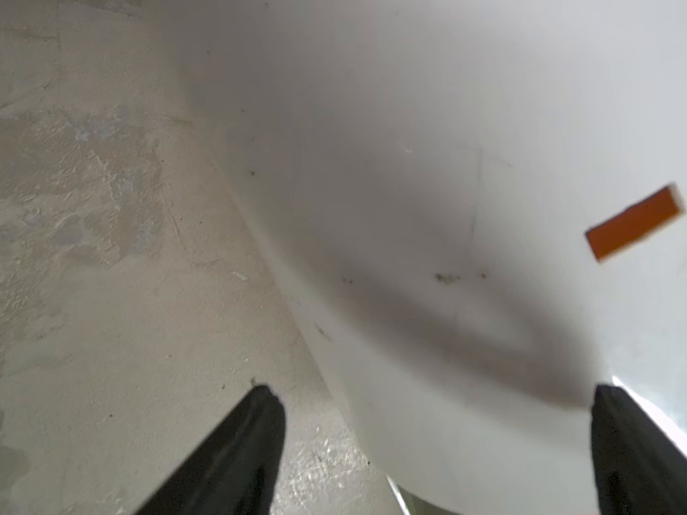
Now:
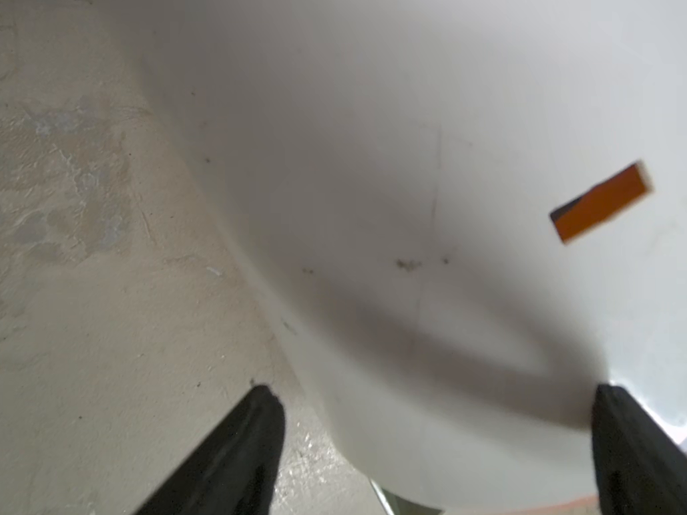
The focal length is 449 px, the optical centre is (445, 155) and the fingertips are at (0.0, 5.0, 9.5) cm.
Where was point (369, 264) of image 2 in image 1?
[408, 275]
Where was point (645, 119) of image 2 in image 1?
[673, 136]
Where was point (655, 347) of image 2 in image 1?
[685, 365]
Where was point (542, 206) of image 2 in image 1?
[578, 225]
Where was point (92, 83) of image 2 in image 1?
[128, 92]
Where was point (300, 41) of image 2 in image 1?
[355, 67]
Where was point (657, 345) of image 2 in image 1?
out of view
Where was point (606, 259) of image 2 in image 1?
[639, 278]
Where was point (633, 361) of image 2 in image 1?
[663, 379]
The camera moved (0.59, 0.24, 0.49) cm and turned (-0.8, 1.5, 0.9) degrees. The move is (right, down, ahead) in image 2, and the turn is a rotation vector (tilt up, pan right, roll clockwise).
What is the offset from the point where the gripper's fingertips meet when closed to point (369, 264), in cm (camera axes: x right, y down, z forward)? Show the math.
Match in image 1: (408, 275)
Lens distortion: small
Without the rotation = (408, 275) rotated by (0.8, -1.5, -0.9) degrees = (398, 269)
Disparity in x = 398 - 369 = 29 px
Pixels from centre = 398 - 445 = -47 px
Depth = (focal length * move right - pixels from centre * move ahead) / disparity = (449 * 0.59 - (-47) * 0.49) / 29 = (264.91 - (-23.03)) / 29 = 287.94 / 29 = 9.9 cm
Right of the camera = (x - centre x) * depth / focal length = (369 - 445) * 9.9 / 449 = -1.7 cm
Down from the camera = (y - centre y) * depth / focal length = (264 - 155) * 9.9 / 449 = 2.4 cm
From the fingertips = (right, down, depth) - fingertips = (-1.7, 2.4, 9.9) - (0.0, 5.0, 9.5) = (-1.7, -2.6, 0.4) cm
Between the fingers? no
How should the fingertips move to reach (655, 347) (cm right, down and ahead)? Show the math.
Match in image 1: (685, 365)
Lens distortion: small
Without the rotation = (685, 365) rotated by (0.8, -1.5, -0.9) degrees = (672, 351)
Disparity in x = 672 - 655 = 17 px
Pixels from centre = 672 - 445 = 227 px
Depth = (focal length * move right - pixels from centre * move ahead) / disparity = (449 * 0.59 - 227 * 0.49) / 17 = (264.91 - 111.23) / 17 = 153.68 / 17 = 9.0 cm
Right of the camera: about 4.3 cm
Down from the camera: about 3.6 cm
From the fingertips = (right, down, depth) - fingertips = (4.3, 3.6, 9.0) - (0.0, 5.0, 9.5) = (4.3, -1.4, -0.5) cm
Between the fingers? maybe
